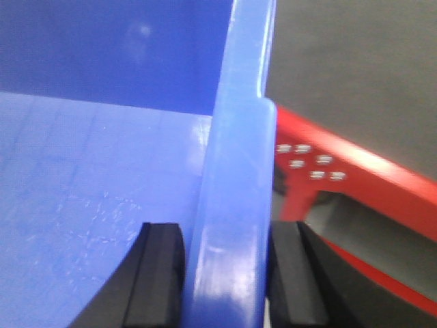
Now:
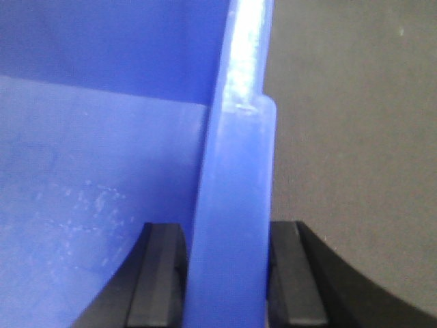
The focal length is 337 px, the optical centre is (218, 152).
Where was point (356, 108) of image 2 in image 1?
[377, 104]
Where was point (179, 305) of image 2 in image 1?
on the gripper
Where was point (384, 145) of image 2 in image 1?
[404, 135]
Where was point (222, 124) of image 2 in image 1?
moved
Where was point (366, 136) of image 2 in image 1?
[386, 127]
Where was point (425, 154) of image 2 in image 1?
out of view
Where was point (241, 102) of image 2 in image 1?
moved
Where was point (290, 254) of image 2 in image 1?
on the gripper
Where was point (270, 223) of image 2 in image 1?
on the gripper
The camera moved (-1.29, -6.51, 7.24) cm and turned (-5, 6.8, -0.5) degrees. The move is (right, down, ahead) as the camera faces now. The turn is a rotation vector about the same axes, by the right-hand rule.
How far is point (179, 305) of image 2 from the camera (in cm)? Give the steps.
Same point in image 1: it moves with the camera, so can't triangulate
Estimated depth ≈ 8.9 cm
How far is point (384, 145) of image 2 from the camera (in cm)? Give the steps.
Same point in image 1: (404, 135)
Lens distortion: small
Corrected for the turn = (404, 135) rotated by (5, -6.8, 0.5) degrees = (356, 108)
Disparity in y = 108 - 145 = -37 px
Pixels from centre = 108 - 152 = -44 px
Depth = (focal length · move down - pixels from centre · move ahead) / disparity = (337 · (-6.51) - (-44) · 7.24) / (-37) = (-2193.87 - (-318.56)) / (-37) = -1875.31 / (-37) = 50.7 cm
